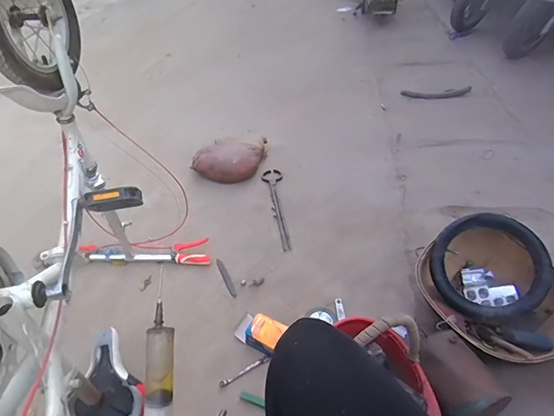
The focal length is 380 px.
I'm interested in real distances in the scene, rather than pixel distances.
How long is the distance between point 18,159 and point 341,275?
1.952 metres

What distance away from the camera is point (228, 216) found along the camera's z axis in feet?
4.729

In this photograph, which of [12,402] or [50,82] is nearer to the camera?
[12,402]

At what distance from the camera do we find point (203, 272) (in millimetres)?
1184

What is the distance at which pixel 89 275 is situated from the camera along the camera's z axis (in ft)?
4.000

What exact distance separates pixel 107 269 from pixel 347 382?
3.225ft

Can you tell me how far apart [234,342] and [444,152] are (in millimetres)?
1033

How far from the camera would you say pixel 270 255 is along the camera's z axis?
124.1cm

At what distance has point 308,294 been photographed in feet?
3.669

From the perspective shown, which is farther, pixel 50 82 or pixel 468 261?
pixel 468 261

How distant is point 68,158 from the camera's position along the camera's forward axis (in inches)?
36.40

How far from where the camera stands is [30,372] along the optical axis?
0.624m

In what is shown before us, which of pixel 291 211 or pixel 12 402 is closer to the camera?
pixel 12 402

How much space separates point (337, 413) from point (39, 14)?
0.920 meters

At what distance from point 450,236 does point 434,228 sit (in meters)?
0.317

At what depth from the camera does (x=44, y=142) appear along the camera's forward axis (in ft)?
7.128

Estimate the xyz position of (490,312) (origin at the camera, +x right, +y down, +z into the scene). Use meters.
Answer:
(0.522, 0.255, 0.933)

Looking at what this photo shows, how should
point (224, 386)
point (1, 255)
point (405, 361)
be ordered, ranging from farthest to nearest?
point (224, 386)
point (405, 361)
point (1, 255)

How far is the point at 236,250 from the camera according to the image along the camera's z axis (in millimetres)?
1281

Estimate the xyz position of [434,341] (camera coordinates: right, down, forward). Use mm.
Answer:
(353, 300, 857)

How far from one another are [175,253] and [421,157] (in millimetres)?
989

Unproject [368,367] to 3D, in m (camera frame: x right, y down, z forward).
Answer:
(0.120, 0.208, 0.500)

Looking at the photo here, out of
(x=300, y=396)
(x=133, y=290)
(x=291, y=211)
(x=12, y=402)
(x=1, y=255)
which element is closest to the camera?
(x=300, y=396)
